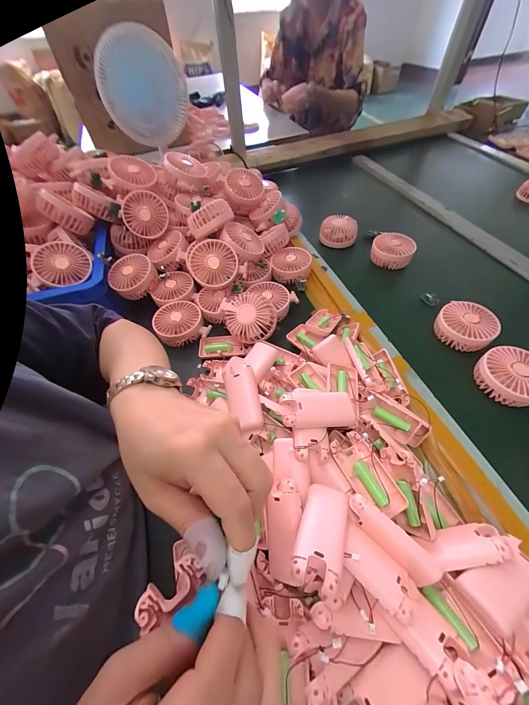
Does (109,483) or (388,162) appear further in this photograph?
(388,162)

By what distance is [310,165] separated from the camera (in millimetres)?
920

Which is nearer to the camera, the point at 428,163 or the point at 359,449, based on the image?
the point at 359,449

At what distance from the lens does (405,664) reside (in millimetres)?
238

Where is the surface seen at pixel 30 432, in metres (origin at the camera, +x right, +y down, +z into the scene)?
(-0.191, 0.066, 0.217)

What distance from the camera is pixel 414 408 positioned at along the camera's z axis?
1.291 feet

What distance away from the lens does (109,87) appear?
0.66 m

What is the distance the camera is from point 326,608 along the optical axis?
0.776ft

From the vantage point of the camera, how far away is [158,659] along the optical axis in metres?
0.13

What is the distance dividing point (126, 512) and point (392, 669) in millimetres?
295

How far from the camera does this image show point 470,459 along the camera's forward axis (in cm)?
35.4

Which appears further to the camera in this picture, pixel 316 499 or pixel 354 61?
pixel 354 61

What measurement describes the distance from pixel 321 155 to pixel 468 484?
1021 millimetres

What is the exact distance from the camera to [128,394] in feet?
0.70

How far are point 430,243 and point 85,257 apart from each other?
0.80 m

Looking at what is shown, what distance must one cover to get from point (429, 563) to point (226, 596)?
0.716 feet

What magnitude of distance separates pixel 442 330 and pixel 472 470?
221 millimetres

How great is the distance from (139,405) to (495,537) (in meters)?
0.36

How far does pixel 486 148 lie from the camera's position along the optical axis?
892mm

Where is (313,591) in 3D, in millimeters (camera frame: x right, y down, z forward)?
(47, 233, 259)

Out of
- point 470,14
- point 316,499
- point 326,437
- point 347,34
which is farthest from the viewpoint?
point 347,34

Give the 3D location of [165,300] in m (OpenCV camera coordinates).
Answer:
(-0.192, -0.101, 0.517)

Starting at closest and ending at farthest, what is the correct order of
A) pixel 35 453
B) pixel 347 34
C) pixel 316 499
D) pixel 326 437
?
pixel 35 453
pixel 316 499
pixel 326 437
pixel 347 34
